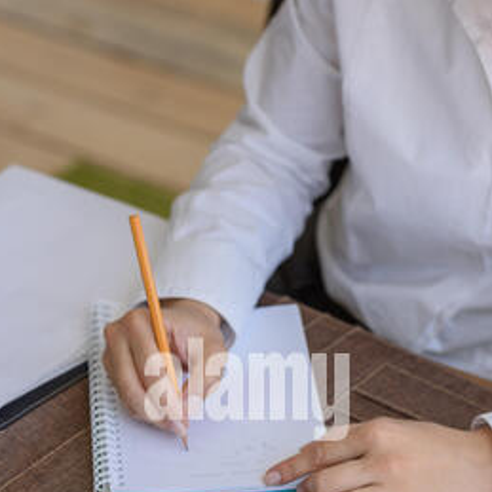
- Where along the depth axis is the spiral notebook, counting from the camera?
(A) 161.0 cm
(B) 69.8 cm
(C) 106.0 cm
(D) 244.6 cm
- C
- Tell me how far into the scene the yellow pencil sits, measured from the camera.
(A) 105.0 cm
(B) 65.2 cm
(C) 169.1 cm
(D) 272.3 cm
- A
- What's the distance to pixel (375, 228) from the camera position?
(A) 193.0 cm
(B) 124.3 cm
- B
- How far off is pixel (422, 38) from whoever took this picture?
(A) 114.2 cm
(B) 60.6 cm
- A
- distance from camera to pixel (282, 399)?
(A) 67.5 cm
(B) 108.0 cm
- B
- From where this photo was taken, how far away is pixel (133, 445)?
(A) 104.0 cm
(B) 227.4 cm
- A
